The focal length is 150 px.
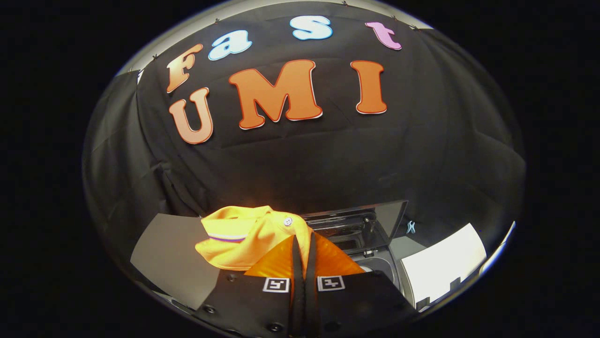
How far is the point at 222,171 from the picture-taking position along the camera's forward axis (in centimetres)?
71.6

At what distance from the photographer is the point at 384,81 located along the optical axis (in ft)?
1.66

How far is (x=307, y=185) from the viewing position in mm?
761

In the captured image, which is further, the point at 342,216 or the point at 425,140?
the point at 425,140

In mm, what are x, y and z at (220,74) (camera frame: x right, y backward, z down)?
(-374, -455, -512)

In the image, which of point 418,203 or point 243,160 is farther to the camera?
point 418,203

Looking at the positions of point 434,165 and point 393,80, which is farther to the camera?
point 434,165

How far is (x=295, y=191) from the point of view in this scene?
0.78 m

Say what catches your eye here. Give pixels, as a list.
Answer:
- yellow shirt (248, 237)

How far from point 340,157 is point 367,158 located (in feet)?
0.47

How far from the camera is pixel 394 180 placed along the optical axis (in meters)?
0.78

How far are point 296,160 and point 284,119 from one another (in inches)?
8.65

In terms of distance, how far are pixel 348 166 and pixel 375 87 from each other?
460mm

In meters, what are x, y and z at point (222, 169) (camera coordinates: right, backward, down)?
(-0.422, -0.711, -0.033)

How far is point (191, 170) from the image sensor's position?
0.71 m

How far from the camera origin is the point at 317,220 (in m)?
0.30

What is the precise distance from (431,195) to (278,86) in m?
1.26

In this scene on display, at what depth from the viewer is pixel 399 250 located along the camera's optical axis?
100.9 centimetres
